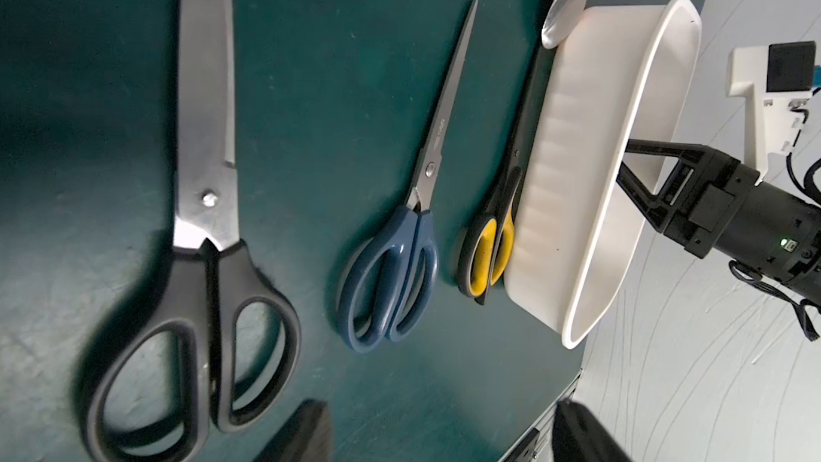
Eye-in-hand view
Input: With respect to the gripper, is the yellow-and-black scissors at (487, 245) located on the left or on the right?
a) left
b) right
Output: b) right
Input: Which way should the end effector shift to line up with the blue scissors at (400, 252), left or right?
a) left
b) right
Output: a) left
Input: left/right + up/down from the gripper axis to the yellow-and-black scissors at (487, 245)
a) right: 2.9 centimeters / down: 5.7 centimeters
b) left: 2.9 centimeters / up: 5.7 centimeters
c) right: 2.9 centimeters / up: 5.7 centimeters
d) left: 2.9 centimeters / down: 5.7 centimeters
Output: a) right: 2.9 centimeters / down: 5.7 centimeters
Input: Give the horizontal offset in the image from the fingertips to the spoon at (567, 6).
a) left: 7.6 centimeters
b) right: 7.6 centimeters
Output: b) right: 7.6 centimeters
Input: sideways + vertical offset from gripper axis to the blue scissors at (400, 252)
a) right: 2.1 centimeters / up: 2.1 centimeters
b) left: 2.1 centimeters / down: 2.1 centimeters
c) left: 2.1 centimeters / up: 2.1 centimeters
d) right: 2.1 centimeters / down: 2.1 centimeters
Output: b) left: 2.1 centimeters / down: 2.1 centimeters
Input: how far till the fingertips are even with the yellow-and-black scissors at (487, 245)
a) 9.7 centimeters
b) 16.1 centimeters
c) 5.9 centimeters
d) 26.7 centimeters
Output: b) 16.1 centimeters
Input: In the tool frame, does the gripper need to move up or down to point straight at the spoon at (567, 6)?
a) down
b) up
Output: b) up
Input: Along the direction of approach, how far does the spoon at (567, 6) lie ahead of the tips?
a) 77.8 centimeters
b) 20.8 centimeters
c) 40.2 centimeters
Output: b) 20.8 centimeters
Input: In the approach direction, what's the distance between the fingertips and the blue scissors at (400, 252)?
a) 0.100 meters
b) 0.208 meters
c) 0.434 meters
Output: a) 0.100 meters
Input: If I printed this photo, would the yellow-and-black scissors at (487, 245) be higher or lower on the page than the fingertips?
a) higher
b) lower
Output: a) higher
